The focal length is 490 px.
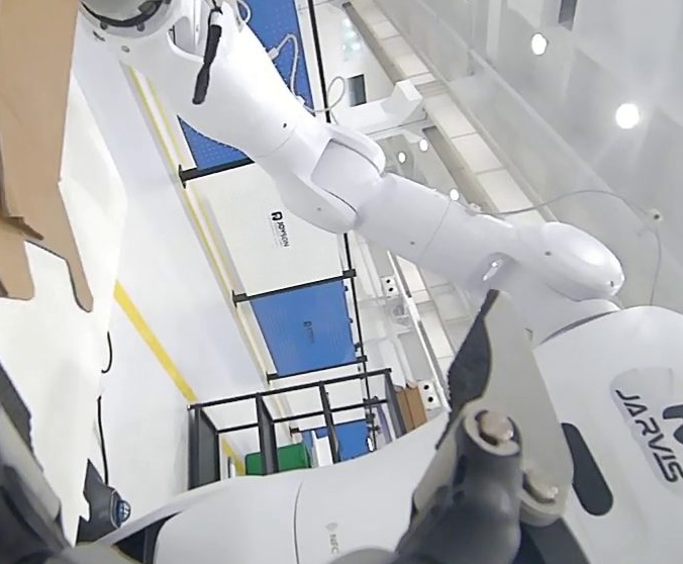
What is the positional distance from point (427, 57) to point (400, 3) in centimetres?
84.9

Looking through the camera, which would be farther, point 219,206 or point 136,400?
point 219,206

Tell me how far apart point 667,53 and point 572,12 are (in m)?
1.134

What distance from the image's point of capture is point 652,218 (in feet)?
14.607

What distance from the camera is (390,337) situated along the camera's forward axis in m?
5.485

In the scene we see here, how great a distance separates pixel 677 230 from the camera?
4411 mm

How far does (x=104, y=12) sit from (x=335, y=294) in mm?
3842

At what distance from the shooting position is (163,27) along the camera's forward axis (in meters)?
0.314

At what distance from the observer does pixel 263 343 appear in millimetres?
4255

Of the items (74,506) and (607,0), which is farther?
(607,0)

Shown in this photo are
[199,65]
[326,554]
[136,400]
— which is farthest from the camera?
[136,400]

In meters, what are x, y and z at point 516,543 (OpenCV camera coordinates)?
(0.024, 0.036, 0.073)

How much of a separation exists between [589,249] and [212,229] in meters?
3.413

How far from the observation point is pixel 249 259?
153.32 inches

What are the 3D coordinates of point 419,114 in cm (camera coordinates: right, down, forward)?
(93.5, -202.6, 612.3)

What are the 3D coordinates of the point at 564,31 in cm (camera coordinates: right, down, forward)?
(198.3, -224.1, 468.0)

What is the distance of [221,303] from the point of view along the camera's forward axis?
12.871 ft

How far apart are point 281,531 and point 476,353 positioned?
1.501ft

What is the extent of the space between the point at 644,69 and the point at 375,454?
181.93 inches

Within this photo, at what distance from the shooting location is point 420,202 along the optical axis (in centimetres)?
56.3

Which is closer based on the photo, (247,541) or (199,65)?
(199,65)

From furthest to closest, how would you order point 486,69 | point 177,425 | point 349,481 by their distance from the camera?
point 486,69 → point 177,425 → point 349,481

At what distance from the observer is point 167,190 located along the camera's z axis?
3.119 m
